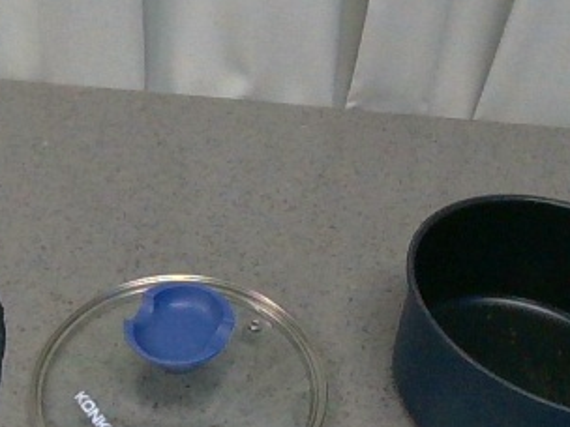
How far from the camera would you say the spot at pixel x=218, y=257 is?
21.2 inches

How far from the camera would you say the spot at pixel x=83, y=386 is?
17.0 inches

How far from the camera would you say the spot at pixel x=520, y=287 is?
20.0 inches

How far from the camera would you say the spot at pixel x=499, y=386 is?
14.0 inches

How far from the camera would you say the spot at pixel x=218, y=72 is?
28.3 inches

How far from the camera would you say the spot at pixel x=237, y=426 is?
16.6 inches

